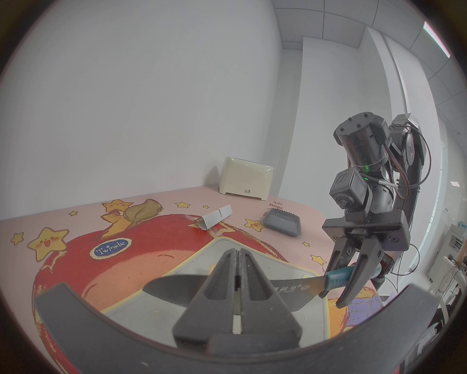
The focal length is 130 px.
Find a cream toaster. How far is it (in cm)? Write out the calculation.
Position in the image: (246, 178)
Endpoints: (220, 174), (270, 185)
Span in pixels = sqrt((270 - 220)**2 + (185 - 174)**2) = 51 px
Physical span ~ 22.9 cm
Distance = focal length * physical span / span in pixels = 130 * 22.9 / 51 = 58.4 cm
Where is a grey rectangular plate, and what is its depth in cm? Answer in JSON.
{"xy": [282, 221], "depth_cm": 36.7}
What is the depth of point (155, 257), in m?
0.142
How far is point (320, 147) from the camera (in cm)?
113.3
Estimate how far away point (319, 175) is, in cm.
117.0
